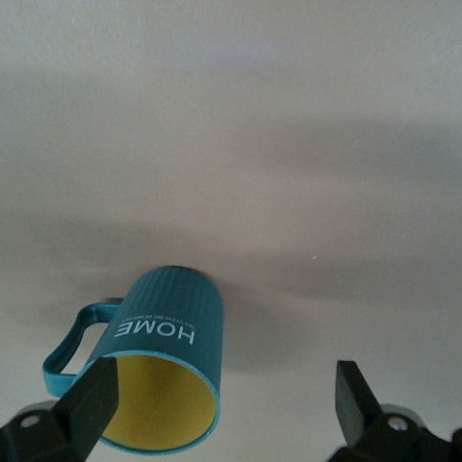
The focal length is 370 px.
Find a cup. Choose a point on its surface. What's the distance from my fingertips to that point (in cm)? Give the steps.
Where the fingertips would meet: at (230, 368), depth ≈ 16.4 cm
Cup: at (163, 332), depth ≈ 20.6 cm
Forward = object depth - fingertip depth = 20.6 - 16.4 = 4.2 cm
Right of the fingertips ≈ -4.0 cm
Down from the fingertips ≈ -0.4 cm
Straight-line distance = sqrt(forward^2 + right^2 + down^2) = sqrt(4.2^2 + (-4.0)^2 + (-0.4)^2) = 5.8 cm
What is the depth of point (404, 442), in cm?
9.6
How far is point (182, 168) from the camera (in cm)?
24.7
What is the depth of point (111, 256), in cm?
27.3
